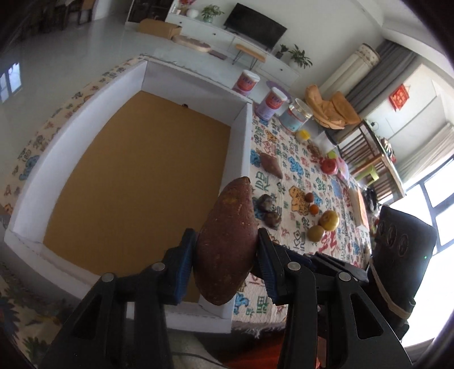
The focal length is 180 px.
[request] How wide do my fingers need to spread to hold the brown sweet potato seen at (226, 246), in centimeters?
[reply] about 3.6 centimeters
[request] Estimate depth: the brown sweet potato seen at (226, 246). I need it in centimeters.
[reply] about 9.7 centimeters
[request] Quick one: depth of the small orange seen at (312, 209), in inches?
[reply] about 18.6 inches
